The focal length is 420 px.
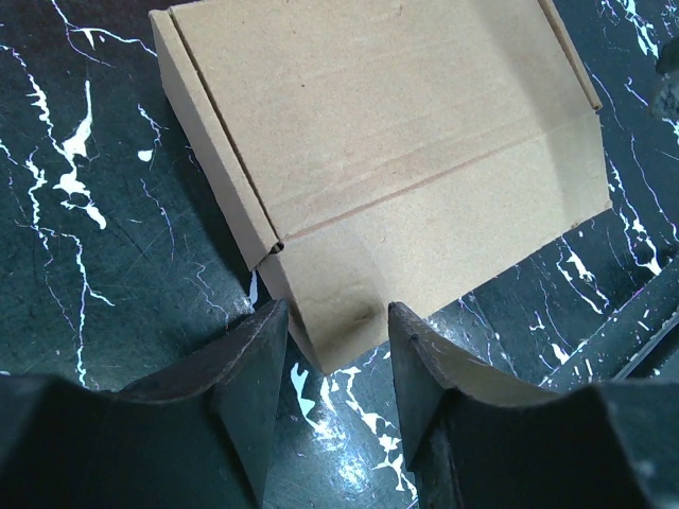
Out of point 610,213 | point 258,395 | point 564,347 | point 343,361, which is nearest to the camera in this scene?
point 258,395

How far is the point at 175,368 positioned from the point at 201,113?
0.09 metres

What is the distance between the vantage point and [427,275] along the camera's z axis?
15.9cm

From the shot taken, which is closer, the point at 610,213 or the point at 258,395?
the point at 258,395

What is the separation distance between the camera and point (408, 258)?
0.512 ft

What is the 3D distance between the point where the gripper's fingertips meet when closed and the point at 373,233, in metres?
0.03

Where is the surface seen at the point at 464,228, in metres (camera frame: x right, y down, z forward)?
(0.050, -0.012, 0.167)

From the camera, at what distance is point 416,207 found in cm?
15.8

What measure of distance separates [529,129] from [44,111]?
0.21 metres

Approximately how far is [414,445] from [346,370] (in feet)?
0.30

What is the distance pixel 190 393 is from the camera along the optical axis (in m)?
0.07

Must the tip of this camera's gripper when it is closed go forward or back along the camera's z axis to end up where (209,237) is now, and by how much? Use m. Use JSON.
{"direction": "forward", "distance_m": 0.031}

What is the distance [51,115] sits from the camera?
0.549 feet

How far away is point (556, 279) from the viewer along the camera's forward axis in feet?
0.80

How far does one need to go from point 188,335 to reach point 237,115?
0.09 metres

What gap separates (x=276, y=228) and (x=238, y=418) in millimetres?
66

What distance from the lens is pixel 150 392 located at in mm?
67

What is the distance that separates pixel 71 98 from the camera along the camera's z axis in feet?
0.56

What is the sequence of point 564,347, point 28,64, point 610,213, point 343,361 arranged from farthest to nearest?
point 610,213, point 564,347, point 28,64, point 343,361

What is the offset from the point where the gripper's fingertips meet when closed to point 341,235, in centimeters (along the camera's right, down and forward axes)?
(0.2, -2.7, -0.4)

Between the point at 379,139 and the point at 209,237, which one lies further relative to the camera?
the point at 209,237

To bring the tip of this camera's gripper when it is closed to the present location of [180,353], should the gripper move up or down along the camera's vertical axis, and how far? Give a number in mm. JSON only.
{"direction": "down", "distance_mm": 20}

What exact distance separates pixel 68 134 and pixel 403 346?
0.521 ft

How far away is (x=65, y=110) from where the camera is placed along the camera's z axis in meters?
0.17

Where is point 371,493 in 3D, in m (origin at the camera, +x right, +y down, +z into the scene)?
(0.014, 0.105, 0.184)

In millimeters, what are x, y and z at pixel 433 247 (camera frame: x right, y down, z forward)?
(36, -4, 161)

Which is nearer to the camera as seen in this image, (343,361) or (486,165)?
(343,361)
